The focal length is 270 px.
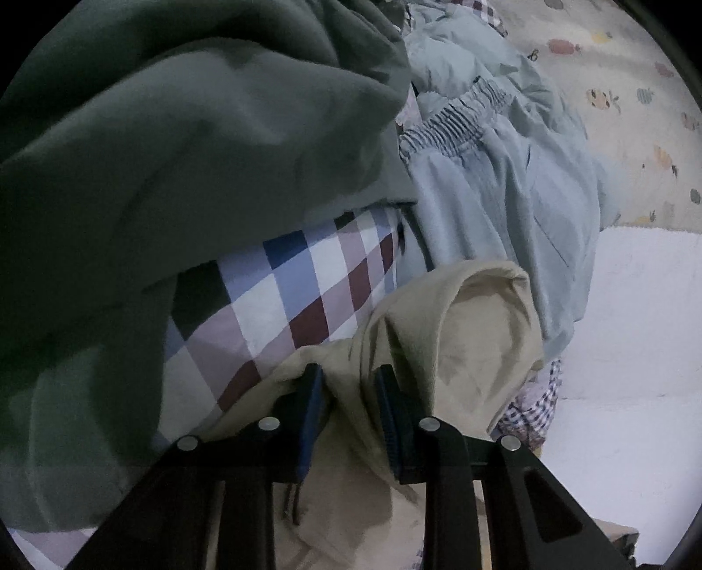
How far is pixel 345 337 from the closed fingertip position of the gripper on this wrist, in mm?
28

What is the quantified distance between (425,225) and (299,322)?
5.56 inches

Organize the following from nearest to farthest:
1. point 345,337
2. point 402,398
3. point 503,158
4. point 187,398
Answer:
point 187,398, point 402,398, point 345,337, point 503,158

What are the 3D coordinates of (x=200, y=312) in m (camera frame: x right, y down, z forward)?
(-0.046, 0.003, 0.077)

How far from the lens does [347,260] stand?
0.495 ft

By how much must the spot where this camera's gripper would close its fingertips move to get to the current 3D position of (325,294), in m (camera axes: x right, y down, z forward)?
(-0.010, -0.040, 0.005)

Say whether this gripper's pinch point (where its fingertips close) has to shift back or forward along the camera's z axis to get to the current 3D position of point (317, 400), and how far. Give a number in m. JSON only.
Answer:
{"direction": "back", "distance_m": 0.035}

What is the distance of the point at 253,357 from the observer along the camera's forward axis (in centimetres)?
9.8

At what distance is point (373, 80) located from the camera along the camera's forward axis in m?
0.079

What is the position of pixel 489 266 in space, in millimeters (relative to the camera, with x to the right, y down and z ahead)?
(92, -24, 154)

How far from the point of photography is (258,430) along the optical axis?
0.071 metres

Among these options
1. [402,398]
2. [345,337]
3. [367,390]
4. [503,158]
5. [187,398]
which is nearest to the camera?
[187,398]

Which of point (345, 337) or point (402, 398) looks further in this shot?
point (345, 337)

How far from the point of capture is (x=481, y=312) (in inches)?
8.14

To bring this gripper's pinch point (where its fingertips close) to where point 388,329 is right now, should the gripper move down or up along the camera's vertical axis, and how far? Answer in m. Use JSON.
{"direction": "up", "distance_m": 0.023}

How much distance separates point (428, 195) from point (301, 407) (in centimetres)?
18.9

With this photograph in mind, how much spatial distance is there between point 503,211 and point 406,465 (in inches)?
9.38

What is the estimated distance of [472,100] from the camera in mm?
215

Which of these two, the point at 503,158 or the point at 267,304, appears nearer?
the point at 267,304

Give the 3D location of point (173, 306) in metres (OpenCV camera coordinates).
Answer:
(-0.050, 0.001, 0.068)

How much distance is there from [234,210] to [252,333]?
1.91 inches

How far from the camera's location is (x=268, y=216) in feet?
0.271

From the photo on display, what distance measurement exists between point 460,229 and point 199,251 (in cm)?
20.4

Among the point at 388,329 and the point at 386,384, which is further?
the point at 388,329

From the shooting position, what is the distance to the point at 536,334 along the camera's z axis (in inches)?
9.24

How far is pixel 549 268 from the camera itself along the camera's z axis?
0.239 meters

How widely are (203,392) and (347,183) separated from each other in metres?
0.105
